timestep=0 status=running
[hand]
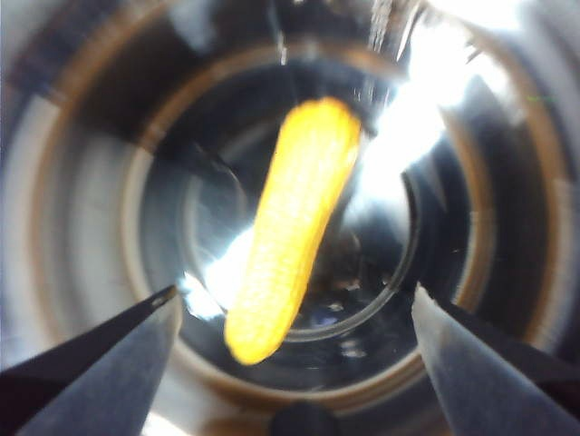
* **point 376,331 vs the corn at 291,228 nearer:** corn at 291,228
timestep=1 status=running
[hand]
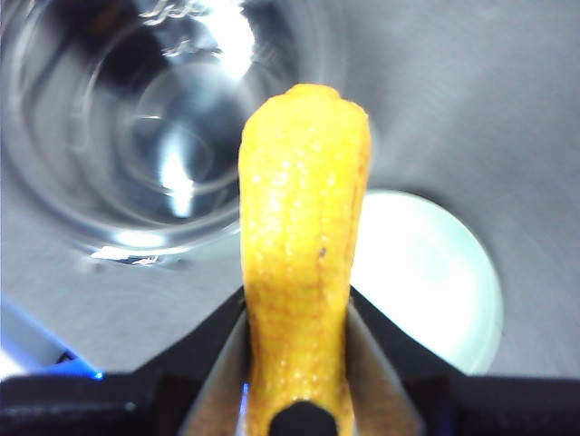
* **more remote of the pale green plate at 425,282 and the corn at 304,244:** pale green plate
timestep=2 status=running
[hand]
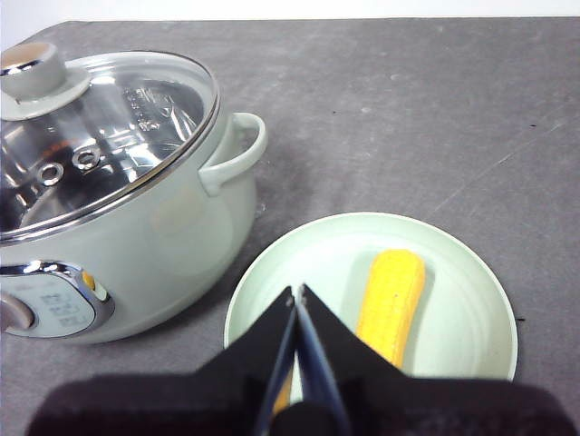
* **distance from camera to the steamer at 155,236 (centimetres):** 26.3
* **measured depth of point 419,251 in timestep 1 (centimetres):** 38.2
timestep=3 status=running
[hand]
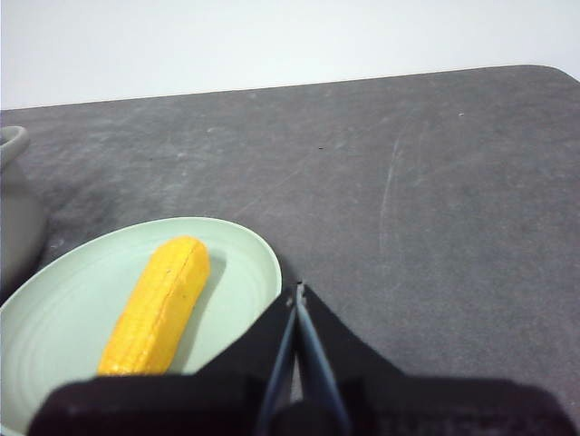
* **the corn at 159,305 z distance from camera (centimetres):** 25.1
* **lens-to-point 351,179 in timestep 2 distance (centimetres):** 42.1
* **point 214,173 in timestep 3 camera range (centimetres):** 48.1
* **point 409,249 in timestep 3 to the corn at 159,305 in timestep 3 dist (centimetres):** 19.2
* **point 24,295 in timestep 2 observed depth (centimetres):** 24.5
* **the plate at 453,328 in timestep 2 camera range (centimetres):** 29.2
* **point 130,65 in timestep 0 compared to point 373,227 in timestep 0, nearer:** point 130,65 in timestep 0
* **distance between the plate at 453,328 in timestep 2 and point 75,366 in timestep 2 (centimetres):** 28.9
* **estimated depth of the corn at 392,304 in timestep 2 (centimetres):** 27.3
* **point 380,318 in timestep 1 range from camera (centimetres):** 10.6
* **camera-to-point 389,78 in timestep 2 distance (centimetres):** 54.7
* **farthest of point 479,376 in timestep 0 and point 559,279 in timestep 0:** point 559,279 in timestep 0
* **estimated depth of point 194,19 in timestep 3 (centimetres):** 69.3
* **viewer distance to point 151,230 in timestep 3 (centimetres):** 35.4
